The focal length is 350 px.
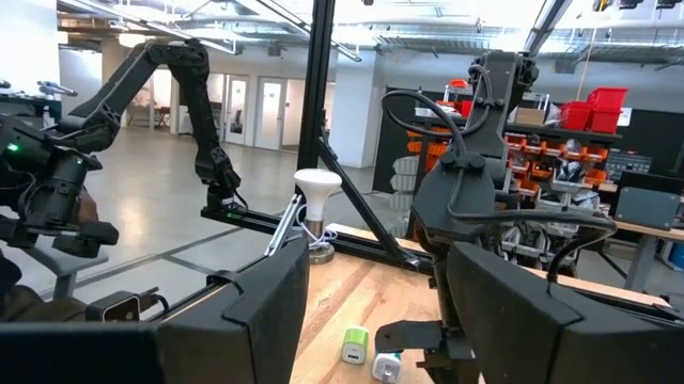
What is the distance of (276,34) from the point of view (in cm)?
505.6

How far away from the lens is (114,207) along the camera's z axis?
3388 mm

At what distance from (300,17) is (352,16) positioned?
715 millimetres

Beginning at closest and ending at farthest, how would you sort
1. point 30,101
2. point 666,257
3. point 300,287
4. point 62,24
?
point 300,287 → point 666,257 → point 30,101 → point 62,24

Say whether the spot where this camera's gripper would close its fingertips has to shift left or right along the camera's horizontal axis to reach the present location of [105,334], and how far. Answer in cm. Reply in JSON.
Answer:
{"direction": "left", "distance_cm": 3.5}

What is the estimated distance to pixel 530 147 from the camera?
79.43 inches

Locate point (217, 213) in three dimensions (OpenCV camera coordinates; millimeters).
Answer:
(-312, 49, 853)

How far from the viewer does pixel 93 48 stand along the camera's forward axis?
4.890 m

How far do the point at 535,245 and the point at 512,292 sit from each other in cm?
230.9

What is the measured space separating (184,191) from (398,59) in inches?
142.13

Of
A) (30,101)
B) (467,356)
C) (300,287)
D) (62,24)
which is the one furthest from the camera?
(62,24)

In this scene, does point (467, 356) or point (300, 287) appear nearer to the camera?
point (300, 287)

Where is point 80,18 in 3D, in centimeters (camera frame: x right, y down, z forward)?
(-367.0, -245.5, 477.2)

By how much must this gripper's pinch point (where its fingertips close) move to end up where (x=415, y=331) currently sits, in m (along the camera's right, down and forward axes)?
(0.047, 0.091, 0.167)

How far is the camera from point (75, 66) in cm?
467.8

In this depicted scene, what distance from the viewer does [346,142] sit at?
5599 mm

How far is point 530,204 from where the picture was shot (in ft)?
6.774

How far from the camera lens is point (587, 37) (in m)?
4.355

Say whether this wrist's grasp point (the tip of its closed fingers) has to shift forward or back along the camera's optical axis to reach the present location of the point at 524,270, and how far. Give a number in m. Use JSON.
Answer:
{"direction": "back", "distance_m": 0.030}

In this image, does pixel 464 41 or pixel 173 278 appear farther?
pixel 464 41

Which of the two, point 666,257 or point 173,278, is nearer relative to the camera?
point 173,278

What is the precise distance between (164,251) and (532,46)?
4741mm

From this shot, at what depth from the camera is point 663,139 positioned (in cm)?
362.1

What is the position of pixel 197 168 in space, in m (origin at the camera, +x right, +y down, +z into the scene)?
(-0.349, -0.063, 0.821)

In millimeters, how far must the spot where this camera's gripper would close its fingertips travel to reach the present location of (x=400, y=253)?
602

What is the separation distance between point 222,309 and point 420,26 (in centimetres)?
548.4

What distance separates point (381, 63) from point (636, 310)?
5250mm
